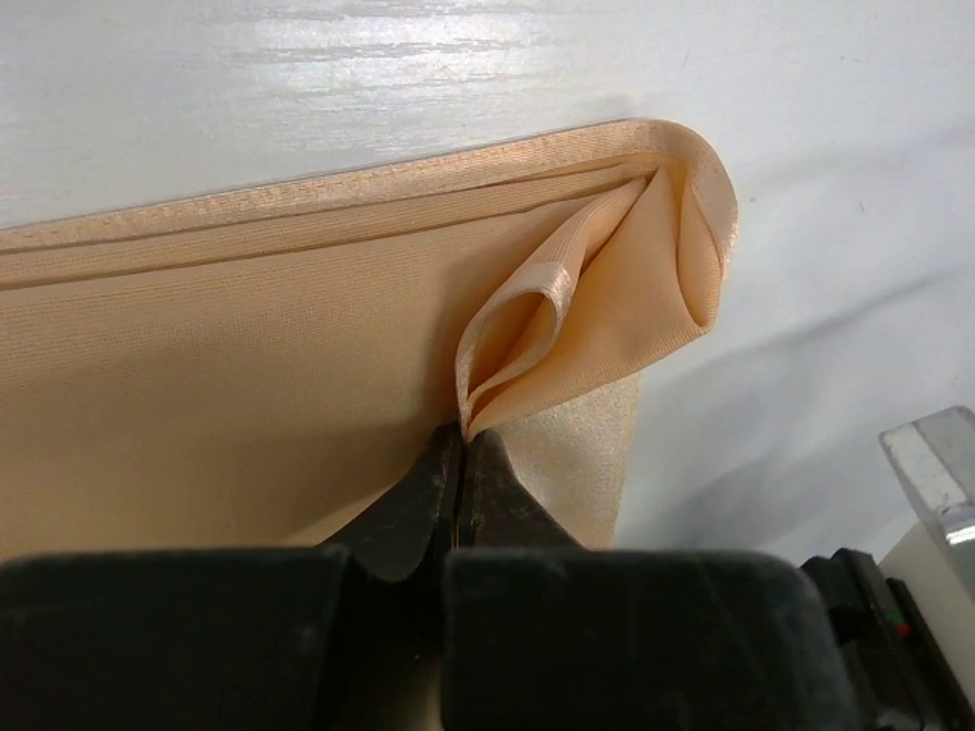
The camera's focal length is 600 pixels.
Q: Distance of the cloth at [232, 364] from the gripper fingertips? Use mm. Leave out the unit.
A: 58
